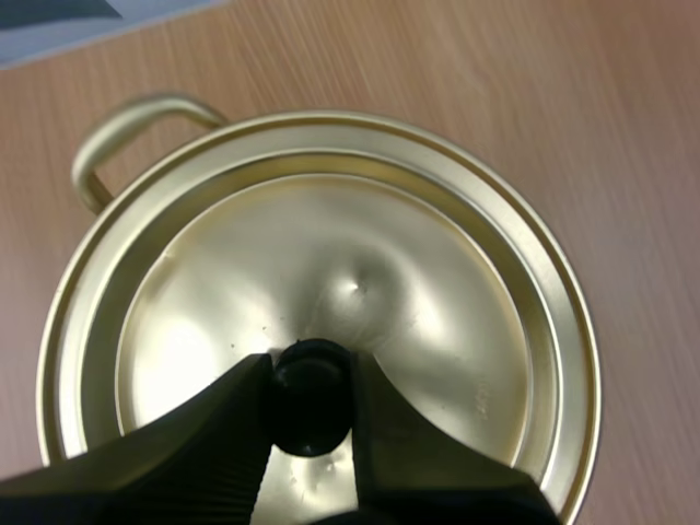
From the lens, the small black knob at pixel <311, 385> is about 11.5 centimetres away.
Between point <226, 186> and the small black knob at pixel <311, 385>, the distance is 7.1 centimetres.
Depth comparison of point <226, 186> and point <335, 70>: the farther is point <335, 70>.
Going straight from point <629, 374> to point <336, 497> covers 15.2 centimetres.
